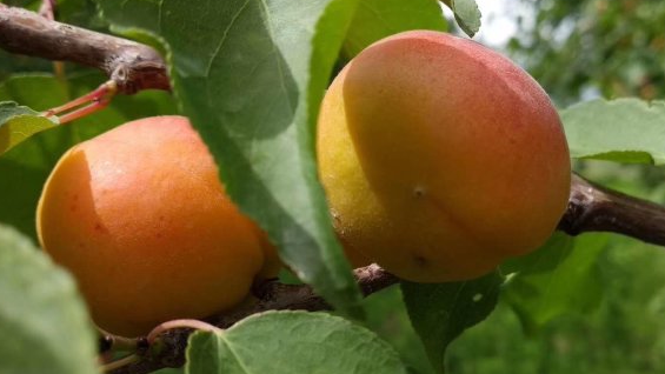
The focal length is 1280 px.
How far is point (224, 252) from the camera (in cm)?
22.3
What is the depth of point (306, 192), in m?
0.187
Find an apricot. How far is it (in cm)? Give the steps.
Pixel: (439, 158)
Endpoints: (333, 82), (550, 233)
Apparent span = sqrt((550 - 333)**2 + (233 - 82)**2) = 264 px
Real span ~ 4.4 cm
Distance from the camera = focal length * real span / apparent span = 1280 * 4.4 / 264 = 21.3 cm
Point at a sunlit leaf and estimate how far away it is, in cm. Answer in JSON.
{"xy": [625, 131], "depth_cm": 27.9}
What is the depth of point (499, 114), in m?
0.212
